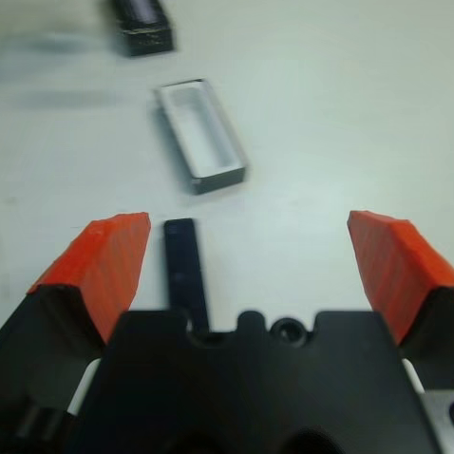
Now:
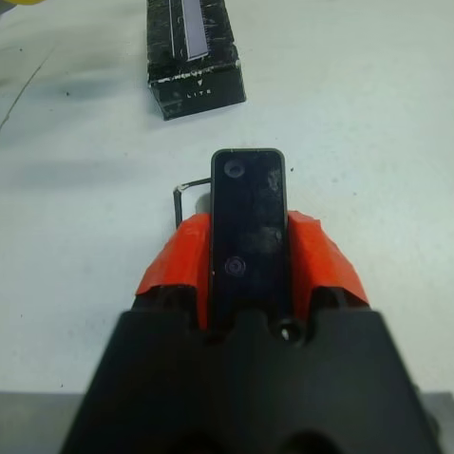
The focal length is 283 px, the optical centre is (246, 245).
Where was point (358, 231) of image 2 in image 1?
[247, 115]
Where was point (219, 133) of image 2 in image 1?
[167, 68]
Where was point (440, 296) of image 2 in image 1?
[281, 138]
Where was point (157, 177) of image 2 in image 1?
[133, 91]
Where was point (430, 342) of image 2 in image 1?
[279, 154]
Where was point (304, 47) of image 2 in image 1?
[209, 23]
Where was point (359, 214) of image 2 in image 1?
[247, 108]
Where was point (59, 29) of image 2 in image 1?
out of view
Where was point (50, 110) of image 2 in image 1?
[35, 50]
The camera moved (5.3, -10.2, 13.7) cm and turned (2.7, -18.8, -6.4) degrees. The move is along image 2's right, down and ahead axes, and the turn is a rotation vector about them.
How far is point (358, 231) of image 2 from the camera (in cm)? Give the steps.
In image 1: (247, 115)
Lens distortion: small
With the camera's turn undone = (247, 115) rotated by (-2.7, 18.8, 6.4) degrees = (357, 129)
Shift in y = 129 - 231 = -102 px
Pixels from centre = 129 - 245 = -116 px
Depth = (focal length * move down - pixels from centre * move ahead) / shift = (283 * (-10.2) - (-116) * 13.7) / (-102) = (-2886.6 - (-1589.2)) / (-102) = -1297.4 / (-102) = 12.7 cm
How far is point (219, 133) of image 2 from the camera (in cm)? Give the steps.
In image 1: (167, 68)
Lens distortion: small
With the camera's turn undone = (167, 68) rotated by (-2.7, 18.8, 6.4) degrees = (281, 88)
Shift in x = 281 - 219 = 62 px
Pixels from centre = 281 - 246 = 35 px
Depth = (focal length * move right - pixels from centre * move ahead) / shift = (283 * 5.3 - 35 * 13.7) / 62 = (1499.9 - 479.5) / 62 = 1020.4 / 62 = 16.5 cm
